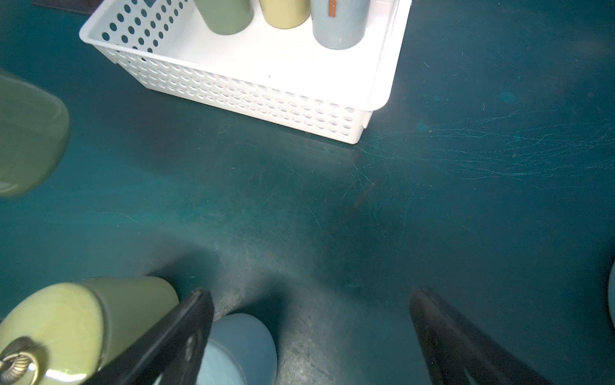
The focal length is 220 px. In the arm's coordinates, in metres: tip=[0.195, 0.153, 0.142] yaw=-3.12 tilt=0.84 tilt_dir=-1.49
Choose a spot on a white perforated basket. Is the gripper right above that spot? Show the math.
White perforated basket: at (263, 72)
Spot straight below the gripper: (316, 290)
Gap right in the image ≈ -0.075 m
Gap up in the image ≈ 0.268 m
Image right, in the arm's axes = (cos(yaw), sin(yaw)) = (cos(-3.12), sin(-3.12)) = (-1.000, -0.022)
Image up, in the arm's axes = (-sin(yaw), cos(yaw)) = (0.022, -1.000)
Move = gap right · image right + gap up · image up = -0.075 · (-1.000, -0.022) + 0.268 · (0.022, -1.000) = (0.081, -0.266) m
New position = tip + move = (0.195, 0.153) + (0.081, -0.266) = (0.276, -0.113) m
Length of the move = √(0.081² + (-0.266)²) = 0.278 m
Lined up (within 0.02 m)? 0.278 ≥ 0.02, so no
